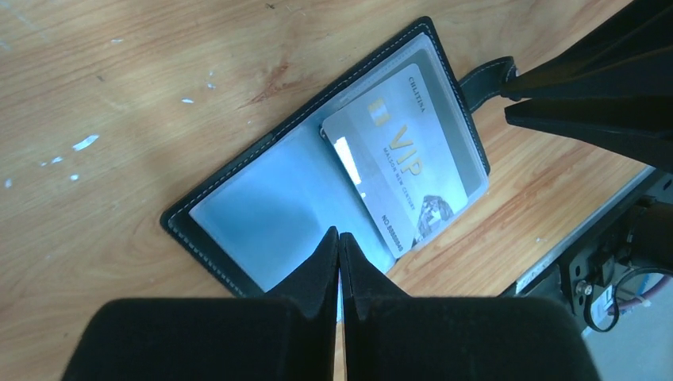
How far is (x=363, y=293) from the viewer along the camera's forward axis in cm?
8.2

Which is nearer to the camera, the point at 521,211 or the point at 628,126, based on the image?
the point at 628,126

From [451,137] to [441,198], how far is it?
32 mm

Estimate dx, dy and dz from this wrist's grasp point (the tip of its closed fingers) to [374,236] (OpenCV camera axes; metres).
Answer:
(0.018, 0.004, 0.032)

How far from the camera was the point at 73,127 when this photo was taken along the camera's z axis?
120 mm

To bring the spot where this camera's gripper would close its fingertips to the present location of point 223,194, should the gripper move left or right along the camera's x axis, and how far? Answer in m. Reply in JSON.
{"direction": "left", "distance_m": 0.048}

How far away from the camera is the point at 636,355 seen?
1.360ft

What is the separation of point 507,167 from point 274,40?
170 millimetres

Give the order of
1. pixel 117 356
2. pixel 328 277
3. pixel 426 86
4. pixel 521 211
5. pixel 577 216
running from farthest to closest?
pixel 577 216 → pixel 521 211 → pixel 426 86 → pixel 328 277 → pixel 117 356

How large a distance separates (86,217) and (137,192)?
20mm

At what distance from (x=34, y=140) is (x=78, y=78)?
0.026 meters

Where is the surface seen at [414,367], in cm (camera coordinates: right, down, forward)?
(0.6, 1.5, 3.0)

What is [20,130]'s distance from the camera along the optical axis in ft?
0.373

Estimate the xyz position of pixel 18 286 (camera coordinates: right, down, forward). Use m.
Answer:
(-0.117, 0.033, 0.123)

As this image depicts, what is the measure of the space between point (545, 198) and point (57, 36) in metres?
0.294

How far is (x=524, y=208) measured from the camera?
9.78 inches

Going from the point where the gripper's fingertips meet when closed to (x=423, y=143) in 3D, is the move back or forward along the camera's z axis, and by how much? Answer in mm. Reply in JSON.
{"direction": "forward", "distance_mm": 22}

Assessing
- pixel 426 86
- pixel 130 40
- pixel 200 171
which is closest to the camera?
pixel 130 40

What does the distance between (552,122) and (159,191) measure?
174 mm

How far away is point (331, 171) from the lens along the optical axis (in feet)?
0.525

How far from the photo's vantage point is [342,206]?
0.167 meters

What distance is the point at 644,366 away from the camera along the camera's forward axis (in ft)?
1.427

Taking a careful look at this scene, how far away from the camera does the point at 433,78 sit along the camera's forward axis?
0.164 meters

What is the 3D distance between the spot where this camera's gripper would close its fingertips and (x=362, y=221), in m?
0.028

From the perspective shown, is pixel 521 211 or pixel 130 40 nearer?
pixel 130 40

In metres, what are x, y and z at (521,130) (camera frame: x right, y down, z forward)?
(0.120, -0.043, 0.228)
